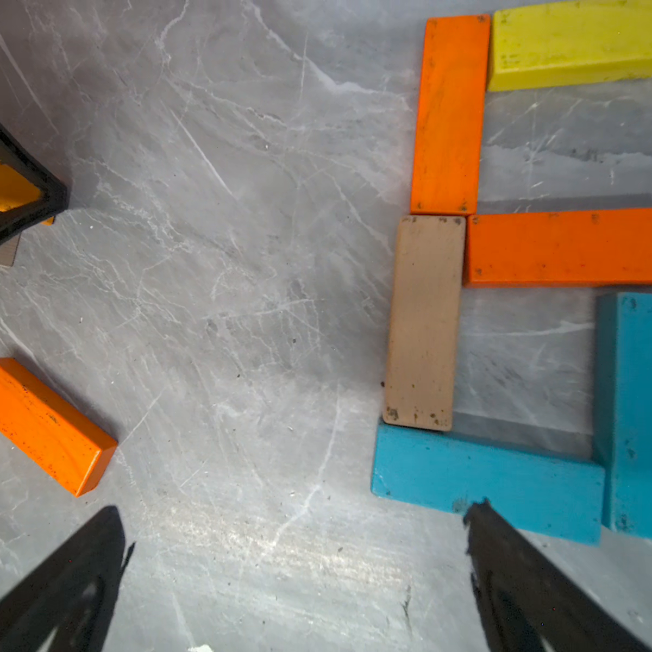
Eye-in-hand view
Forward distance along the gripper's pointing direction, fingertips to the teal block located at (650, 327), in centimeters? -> 6.9 cm
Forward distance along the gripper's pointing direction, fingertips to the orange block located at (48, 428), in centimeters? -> 9.2 cm
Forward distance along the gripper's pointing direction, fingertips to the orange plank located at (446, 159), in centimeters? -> 12.0 cm
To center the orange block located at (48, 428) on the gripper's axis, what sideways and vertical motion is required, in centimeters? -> Left 13.9 cm, then down 5.3 cm
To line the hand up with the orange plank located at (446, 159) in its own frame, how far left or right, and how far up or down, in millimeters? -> Right 68 mm, then up 74 mm
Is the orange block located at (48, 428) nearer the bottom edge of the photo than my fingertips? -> No
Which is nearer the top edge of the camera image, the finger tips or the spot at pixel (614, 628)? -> The finger tips
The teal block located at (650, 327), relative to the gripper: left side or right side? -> Right
